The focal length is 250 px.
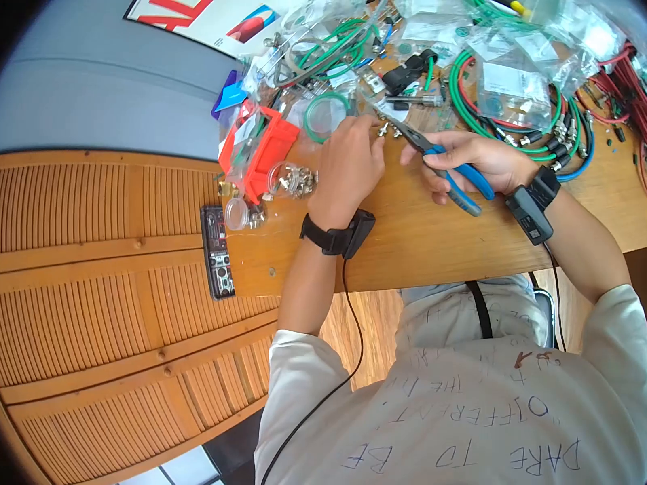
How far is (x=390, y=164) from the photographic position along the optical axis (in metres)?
0.367

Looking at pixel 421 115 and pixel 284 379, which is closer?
pixel 284 379

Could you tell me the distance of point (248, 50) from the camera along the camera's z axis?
0.445 metres

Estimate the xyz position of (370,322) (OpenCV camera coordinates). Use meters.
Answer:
(0.233, 0.399, 1.191)

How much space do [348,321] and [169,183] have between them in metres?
1.086

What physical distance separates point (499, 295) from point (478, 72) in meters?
0.399

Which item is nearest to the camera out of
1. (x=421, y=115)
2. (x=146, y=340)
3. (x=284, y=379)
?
(x=284, y=379)

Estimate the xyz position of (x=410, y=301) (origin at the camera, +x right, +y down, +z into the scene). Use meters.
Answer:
(0.187, 0.126, 0.503)

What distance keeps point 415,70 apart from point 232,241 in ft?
1.736

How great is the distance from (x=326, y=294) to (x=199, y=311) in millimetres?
768

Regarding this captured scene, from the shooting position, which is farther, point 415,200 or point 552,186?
point 415,200

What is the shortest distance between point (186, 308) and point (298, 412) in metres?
0.793

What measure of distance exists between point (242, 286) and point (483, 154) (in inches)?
21.78

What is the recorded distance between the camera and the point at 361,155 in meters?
0.280

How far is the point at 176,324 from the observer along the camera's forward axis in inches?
31.52

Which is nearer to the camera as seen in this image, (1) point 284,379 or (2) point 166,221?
(1) point 284,379

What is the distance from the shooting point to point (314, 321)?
1.168 ft

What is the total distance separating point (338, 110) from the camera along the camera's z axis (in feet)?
1.288

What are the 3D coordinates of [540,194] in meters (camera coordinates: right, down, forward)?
(0.249, -0.060, 0.203)

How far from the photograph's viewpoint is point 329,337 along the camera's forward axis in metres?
1.357

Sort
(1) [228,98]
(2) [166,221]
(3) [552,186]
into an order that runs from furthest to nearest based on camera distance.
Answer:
(2) [166,221] → (1) [228,98] → (3) [552,186]

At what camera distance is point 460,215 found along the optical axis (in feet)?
1.015

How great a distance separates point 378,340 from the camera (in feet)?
3.898
